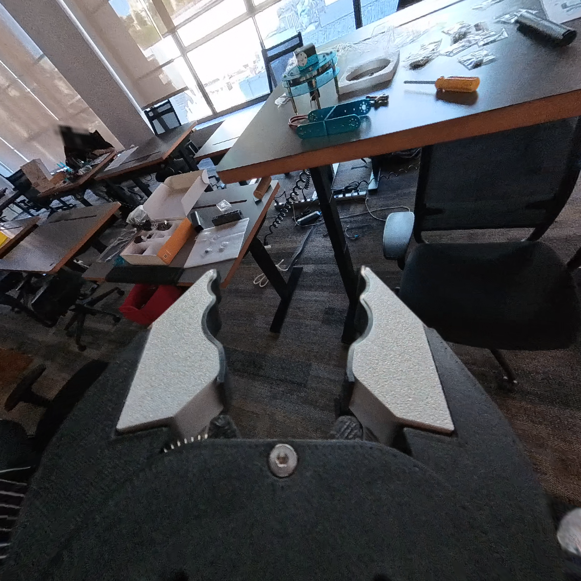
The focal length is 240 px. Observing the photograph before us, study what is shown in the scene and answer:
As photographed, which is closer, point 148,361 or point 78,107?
point 148,361

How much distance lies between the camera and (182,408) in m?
0.064

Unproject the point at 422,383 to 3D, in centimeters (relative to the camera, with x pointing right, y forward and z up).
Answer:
(3.8, 6.9, -2.6)

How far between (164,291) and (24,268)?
1077mm

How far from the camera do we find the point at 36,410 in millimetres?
2080

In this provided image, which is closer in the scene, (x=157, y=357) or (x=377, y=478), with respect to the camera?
(x=377, y=478)

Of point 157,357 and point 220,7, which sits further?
point 220,7

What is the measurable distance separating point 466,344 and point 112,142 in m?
6.679

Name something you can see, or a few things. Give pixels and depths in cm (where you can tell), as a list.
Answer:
- orange-handled screwdriver (457, 83): 37.1 cm
- power strip (350, 196): 214.3 cm
- black office chair (490, 292): 84.7 cm
- red bin (148, 303)
- black cylinder (543, 28): 37.3 cm
- teal round-plate assembly (309, 70): 47.0 cm

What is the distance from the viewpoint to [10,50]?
397.2 cm

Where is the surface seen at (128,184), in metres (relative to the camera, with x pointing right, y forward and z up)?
(-2.729, 4.113, 1.790)

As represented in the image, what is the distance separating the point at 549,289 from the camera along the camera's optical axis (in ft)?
2.588

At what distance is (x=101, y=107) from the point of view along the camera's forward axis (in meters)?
4.299

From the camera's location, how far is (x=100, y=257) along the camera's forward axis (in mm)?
1649

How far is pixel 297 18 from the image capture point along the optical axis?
116.98 inches

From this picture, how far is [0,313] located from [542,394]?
226.35 inches

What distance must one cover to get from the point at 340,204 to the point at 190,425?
2356 mm

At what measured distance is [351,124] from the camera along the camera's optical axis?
42.1 cm
